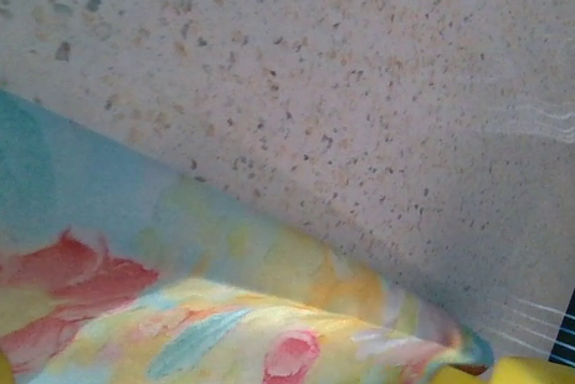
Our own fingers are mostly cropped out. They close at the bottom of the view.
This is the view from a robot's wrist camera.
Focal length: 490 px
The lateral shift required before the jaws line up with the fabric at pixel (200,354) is 1.2 centimetres left.
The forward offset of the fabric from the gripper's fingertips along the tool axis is 2.6 centimetres.
